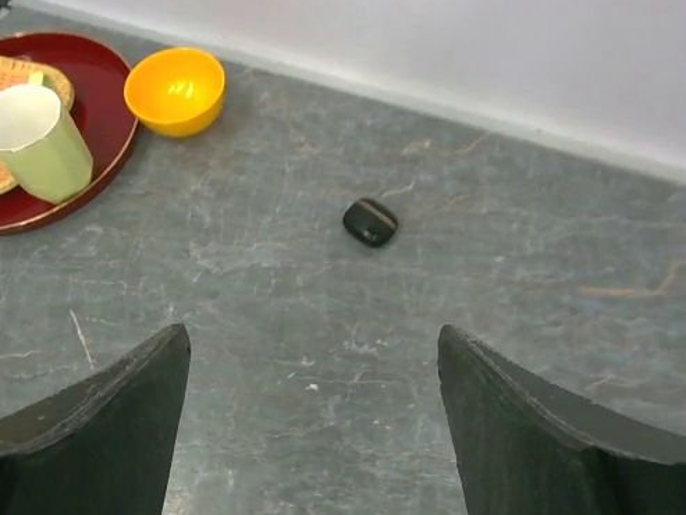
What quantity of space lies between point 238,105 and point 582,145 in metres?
0.404

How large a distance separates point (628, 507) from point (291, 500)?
1.427ft

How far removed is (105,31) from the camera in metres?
0.738

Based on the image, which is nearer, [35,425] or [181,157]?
[35,425]

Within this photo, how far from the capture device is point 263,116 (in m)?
0.648

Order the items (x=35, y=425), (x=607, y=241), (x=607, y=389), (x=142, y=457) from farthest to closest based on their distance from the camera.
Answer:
(x=607, y=241) → (x=607, y=389) → (x=142, y=457) → (x=35, y=425)

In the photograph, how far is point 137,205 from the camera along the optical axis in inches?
23.18

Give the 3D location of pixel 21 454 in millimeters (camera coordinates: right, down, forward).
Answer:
(-41, 25, 66)

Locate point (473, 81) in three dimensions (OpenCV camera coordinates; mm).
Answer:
(150, -202, 633)

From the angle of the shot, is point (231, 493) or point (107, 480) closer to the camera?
point (107, 480)

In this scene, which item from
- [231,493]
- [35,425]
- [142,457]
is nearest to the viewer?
[35,425]

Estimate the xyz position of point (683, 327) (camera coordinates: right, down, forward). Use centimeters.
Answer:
(32.2, 6.7, 52.4)

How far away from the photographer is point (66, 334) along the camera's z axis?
51.8 centimetres

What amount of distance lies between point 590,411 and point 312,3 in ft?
2.045

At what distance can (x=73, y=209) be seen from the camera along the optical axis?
57.7 cm

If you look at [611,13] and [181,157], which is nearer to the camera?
[611,13]

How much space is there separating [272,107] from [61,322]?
0.337m

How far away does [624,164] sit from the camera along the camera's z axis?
61.7 centimetres

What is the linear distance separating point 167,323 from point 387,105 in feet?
1.177

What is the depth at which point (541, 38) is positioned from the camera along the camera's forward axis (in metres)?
0.557

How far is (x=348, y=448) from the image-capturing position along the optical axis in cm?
47.0

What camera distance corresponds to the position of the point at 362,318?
52.7 centimetres

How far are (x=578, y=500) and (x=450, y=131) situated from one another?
0.601m
